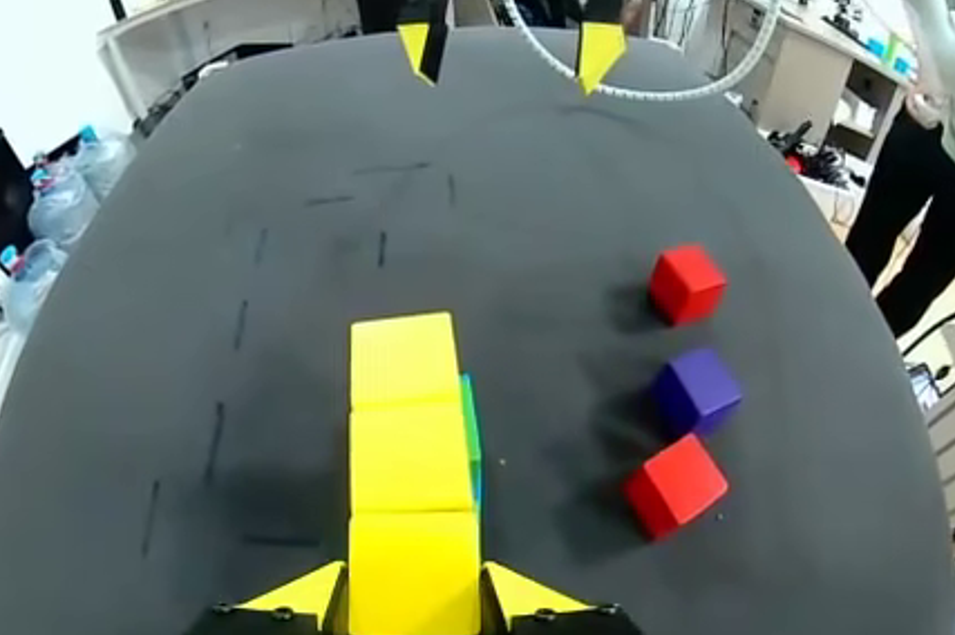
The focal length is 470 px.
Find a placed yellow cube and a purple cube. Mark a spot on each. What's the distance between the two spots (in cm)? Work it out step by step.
Placed yellow cube: at (408, 448), depth ≈ 11.3 cm
Purple cube: at (696, 392), depth ≈ 18.2 cm
Difference in the image plane ≈ 12.8 cm
Depth difference = 18.2 − 11.3 = 6.9 cm
Straight-line distance = √(difference in the image plane² + depth difference²) = √(12.8² + 6.9²) = 14.5 cm
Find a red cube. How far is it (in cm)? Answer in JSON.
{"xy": [687, 280], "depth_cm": 21.3}
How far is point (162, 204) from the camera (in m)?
0.351
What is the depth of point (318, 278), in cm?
27.8
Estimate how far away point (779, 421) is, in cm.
20.1
